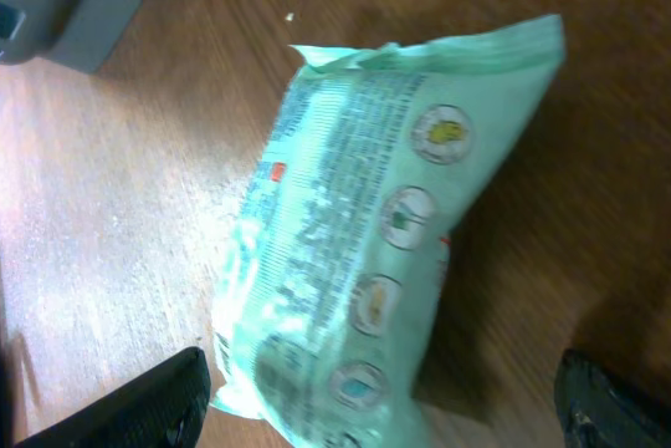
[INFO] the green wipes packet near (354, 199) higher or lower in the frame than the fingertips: higher
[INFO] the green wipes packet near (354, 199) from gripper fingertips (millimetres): 40
